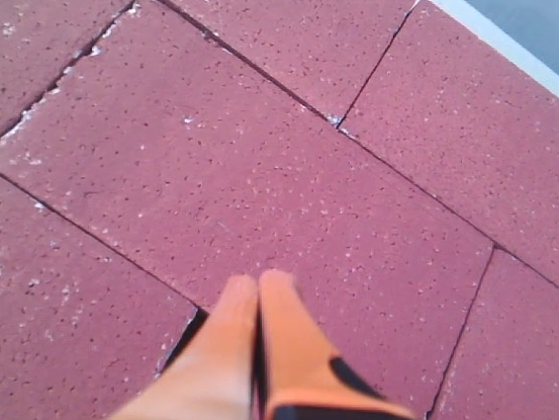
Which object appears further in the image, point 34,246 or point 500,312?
point 500,312

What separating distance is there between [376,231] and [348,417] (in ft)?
0.668

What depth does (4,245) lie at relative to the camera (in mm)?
207

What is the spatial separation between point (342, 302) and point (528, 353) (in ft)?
0.356

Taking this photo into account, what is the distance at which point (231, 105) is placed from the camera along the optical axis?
255mm

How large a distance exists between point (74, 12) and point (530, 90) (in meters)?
0.274

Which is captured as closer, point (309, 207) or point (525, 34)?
point (309, 207)

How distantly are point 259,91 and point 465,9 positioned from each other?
0.736 ft

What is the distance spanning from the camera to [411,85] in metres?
0.293

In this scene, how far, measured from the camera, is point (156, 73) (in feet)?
0.808

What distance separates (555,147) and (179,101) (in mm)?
233

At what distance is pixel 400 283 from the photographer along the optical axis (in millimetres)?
262

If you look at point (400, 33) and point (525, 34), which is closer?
point (400, 33)

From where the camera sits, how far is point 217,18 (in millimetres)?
263

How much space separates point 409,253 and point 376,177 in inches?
1.72

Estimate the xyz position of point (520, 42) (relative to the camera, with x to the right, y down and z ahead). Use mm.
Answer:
(208, -146, 434)

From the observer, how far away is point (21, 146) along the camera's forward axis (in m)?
0.219

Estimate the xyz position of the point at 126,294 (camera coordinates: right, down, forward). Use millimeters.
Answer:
(-66, 36, 218)

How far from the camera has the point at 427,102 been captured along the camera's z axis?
11.54 inches

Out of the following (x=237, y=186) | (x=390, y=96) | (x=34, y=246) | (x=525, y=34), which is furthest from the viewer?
(x=525, y=34)

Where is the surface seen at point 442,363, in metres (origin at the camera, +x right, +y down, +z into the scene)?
(0.081, 0.076, 0.259)

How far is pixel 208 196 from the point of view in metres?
0.241

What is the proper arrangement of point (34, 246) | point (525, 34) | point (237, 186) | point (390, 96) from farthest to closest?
1. point (525, 34)
2. point (390, 96)
3. point (237, 186)
4. point (34, 246)
